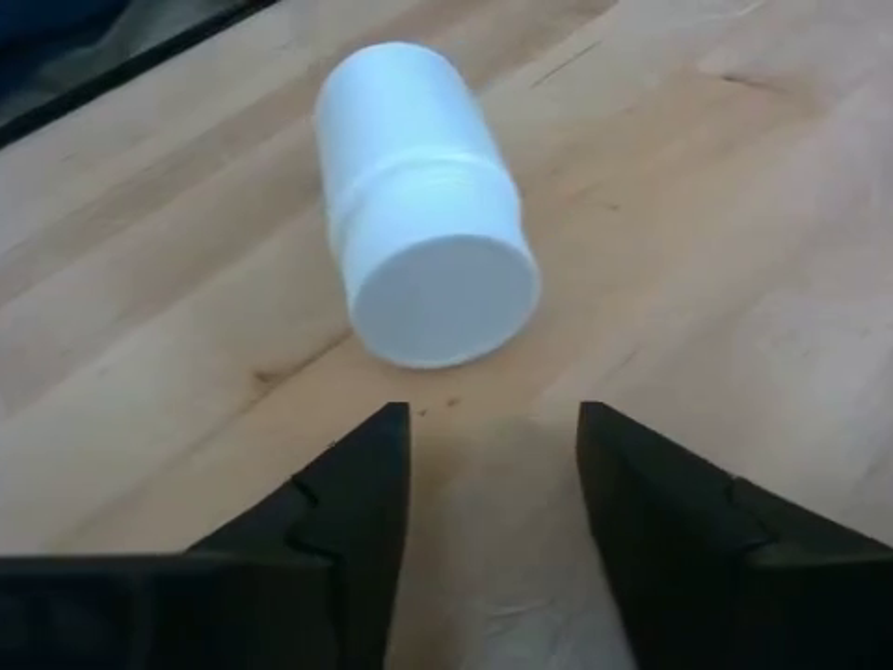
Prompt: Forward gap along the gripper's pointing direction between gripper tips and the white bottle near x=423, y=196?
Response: ~1.3 cm

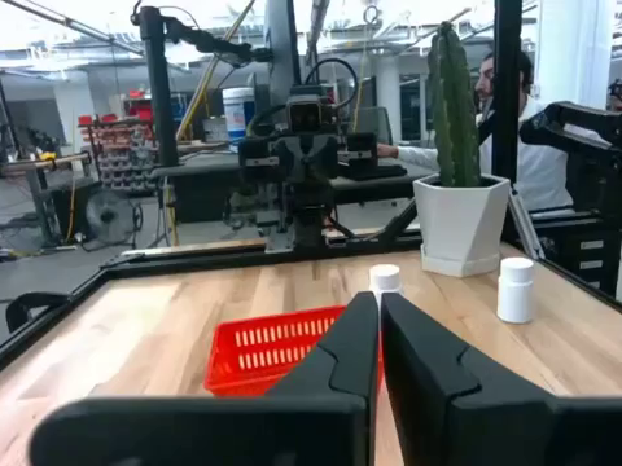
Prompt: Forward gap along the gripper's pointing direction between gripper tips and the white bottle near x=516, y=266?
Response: ~34.2 cm

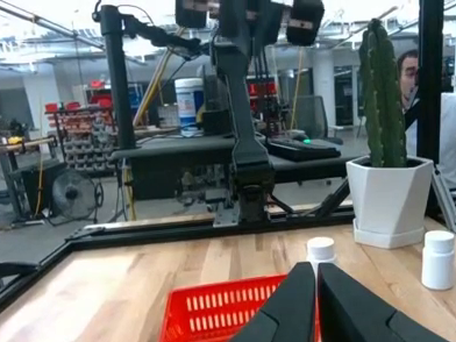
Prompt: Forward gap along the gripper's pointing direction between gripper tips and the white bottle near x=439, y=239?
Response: ~34.3 cm

